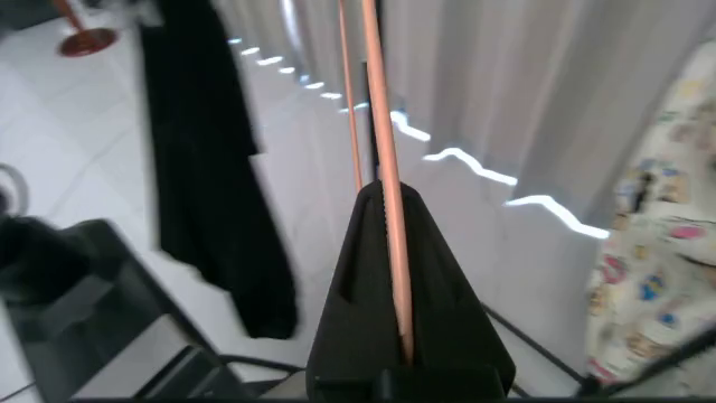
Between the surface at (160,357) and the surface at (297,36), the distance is 179 cm.
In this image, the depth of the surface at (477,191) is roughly 147 cm.
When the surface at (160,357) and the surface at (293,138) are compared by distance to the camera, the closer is the surface at (160,357).
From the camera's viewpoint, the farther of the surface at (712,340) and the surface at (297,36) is the surface at (297,36).
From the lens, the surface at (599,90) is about 109 cm away.
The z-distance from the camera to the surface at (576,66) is 108 cm.
